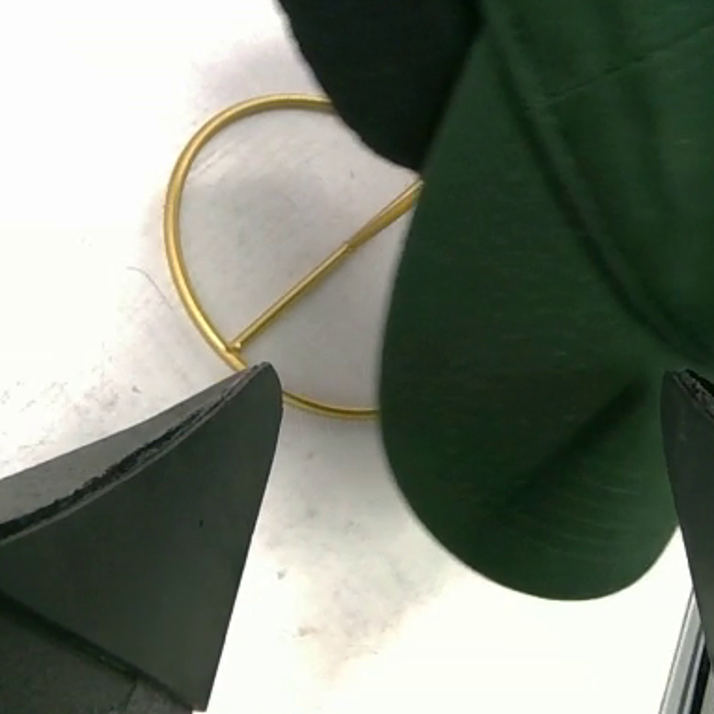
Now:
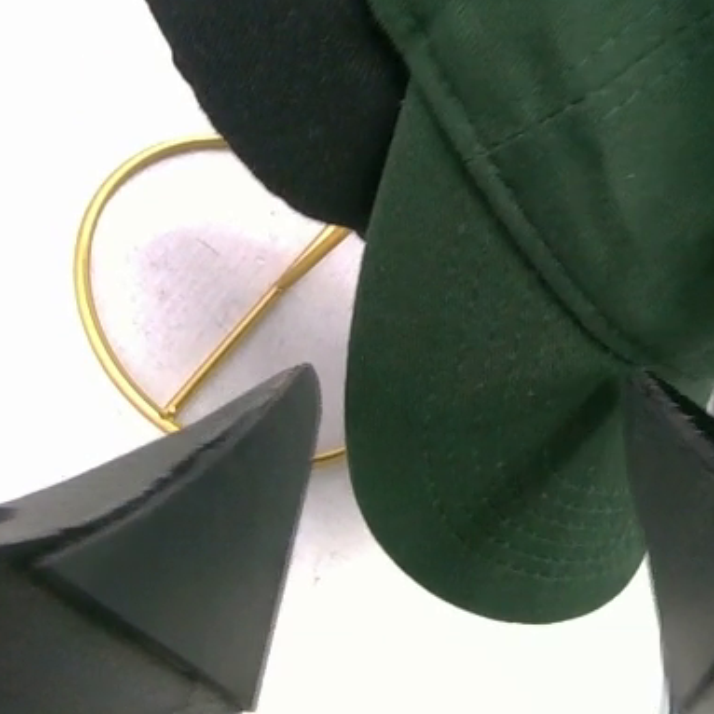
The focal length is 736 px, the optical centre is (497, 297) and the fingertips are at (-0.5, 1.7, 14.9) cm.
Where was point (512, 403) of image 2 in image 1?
[545, 360]
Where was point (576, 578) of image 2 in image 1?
[598, 559]
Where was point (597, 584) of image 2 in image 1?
[619, 567]
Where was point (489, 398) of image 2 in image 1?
[521, 351]
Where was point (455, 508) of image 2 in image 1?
[481, 473]
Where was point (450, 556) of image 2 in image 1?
[474, 524]
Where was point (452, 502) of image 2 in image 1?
[478, 466]
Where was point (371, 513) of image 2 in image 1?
[402, 471]
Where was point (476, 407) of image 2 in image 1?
[507, 358]
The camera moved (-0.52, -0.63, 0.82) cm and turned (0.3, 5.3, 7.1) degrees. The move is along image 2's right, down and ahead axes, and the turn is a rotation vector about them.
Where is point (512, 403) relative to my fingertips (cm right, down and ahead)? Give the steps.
Same point in image 1: (545, 360)
Lens distortion: small
With the camera's turn undone = (545, 360) rotated by (-0.3, -5.3, -7.1) degrees = (485, 362)
Shift in y = 362 − 403 = -41 px
Pixels from centre = 362 − 297 = 65 px
Depth = (focal length × move down − pixels from centre × move ahead) ÷ shift = (736 × (-0.63) − 65 × 0.82) ÷ (-41) = (-463.68 − 53.3) ÷ (-41) = -516.98 ÷ (-41) = 12.6 cm
Right of the camera = (x − centre x) × depth ÷ focal length = (512 − 497) × 12.6 ÷ 736 = 0.3 cm
Down from the camera = (y − centre y) × depth ÷ focal length = (403 − 297) × 12.6 ÷ 736 = 1.8 cm
Offset = (right, down, depth) − fingertips = (0.3, 1.8, 12.6) − (-0.5, 1.7, 14.9) = (0.8, 0.1, -2.3) cm
Would closing now pinch that exact spot? maybe
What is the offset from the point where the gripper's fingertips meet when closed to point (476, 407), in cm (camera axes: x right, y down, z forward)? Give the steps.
Same point in image 1: (507, 358)
Lens distortion: small
With the camera's turn undone = (507, 358) rotated by (-0.3, -5.3, -7.1) degrees = (447, 365)
Shift in y = 365 − 407 = -42 px
Pixels from centre = 365 − 297 = 68 px
Depth = (focal length × move down − pixels from centre × move ahead) ÷ shift = (736 × (-0.63) − 68 × 0.82) ÷ (-42) = (-463.68 − 55.76) ÷ (-42) = -519.44 ÷ (-42) = 12.4 cm
Right of the camera = (x − centre x) × depth ÷ focal length = (476 − 497) × 12.4 ÷ 736 = -0.4 cm
Down from the camera = (y − centre y) × depth ÷ focal length = (407 − 297) × 12.4 ÷ 736 = 1.9 cm
Offset = (right, down, depth) − fingertips = (-0.4, 1.9, 12.4) − (-0.5, 1.7, 14.9) = (0.1, 0.2, -2.5) cm
Would closing now pinch that exact spot? no
